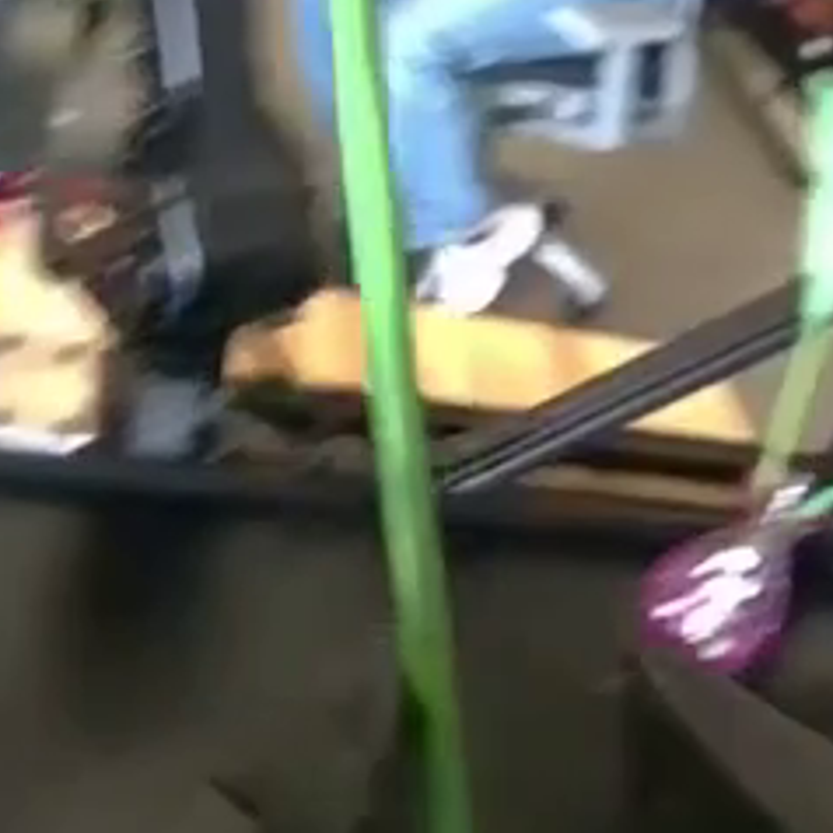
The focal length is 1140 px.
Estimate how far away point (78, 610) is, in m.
0.466
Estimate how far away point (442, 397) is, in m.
0.617
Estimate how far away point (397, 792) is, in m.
0.080
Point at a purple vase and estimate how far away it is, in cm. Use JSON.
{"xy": [715, 586], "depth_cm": 50.0}
